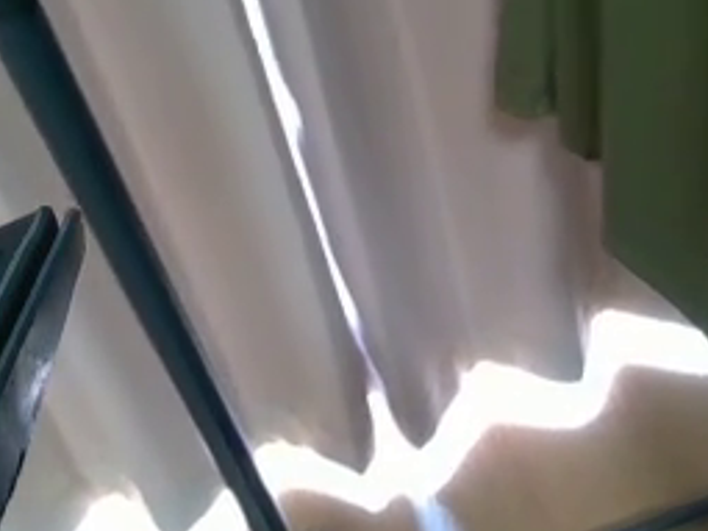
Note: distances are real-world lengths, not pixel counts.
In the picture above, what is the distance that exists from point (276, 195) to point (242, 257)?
6.6cm

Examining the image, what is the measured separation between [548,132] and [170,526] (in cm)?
50.9

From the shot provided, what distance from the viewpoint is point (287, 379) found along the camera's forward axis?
2.629ft

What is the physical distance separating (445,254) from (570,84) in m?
0.202

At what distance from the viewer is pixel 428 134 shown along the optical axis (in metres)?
0.696

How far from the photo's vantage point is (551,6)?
1.972 ft

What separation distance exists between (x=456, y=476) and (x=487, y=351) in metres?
0.133

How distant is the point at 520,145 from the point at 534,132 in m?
0.016

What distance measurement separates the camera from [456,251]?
0.779m

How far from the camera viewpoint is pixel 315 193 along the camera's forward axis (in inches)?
26.44

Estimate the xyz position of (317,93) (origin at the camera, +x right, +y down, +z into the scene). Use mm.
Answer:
(-24, -119, 621)

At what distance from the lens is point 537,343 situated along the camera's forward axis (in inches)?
35.21

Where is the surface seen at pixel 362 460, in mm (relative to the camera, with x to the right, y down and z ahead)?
(9, 191, 884)

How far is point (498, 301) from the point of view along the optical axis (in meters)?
0.840

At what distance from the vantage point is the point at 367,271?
740 millimetres

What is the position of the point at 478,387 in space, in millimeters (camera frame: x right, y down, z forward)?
(126, 122, 905)

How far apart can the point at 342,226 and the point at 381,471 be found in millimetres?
308

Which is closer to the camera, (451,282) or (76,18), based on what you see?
(76,18)

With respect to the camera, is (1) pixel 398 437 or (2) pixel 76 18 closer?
(2) pixel 76 18

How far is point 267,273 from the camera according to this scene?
0.712m
